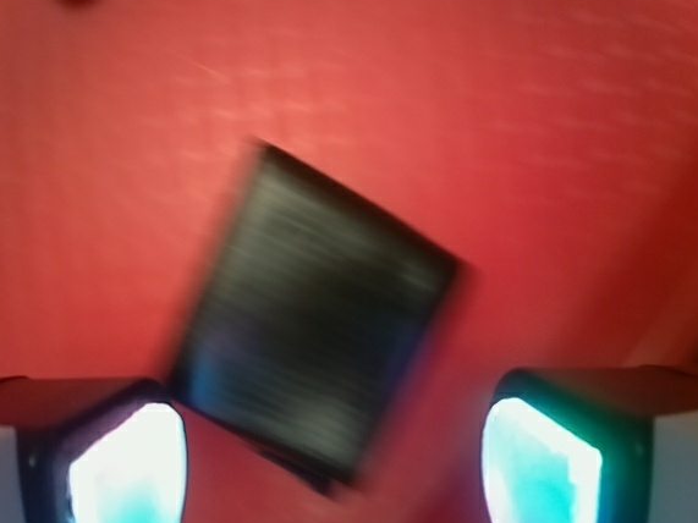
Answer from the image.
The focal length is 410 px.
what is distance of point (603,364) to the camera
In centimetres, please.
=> 9.6 centimetres
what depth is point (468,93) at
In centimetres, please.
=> 9.2 centimetres
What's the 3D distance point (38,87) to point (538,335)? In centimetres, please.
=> 13.2 centimetres
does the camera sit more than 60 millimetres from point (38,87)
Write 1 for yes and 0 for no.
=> 1
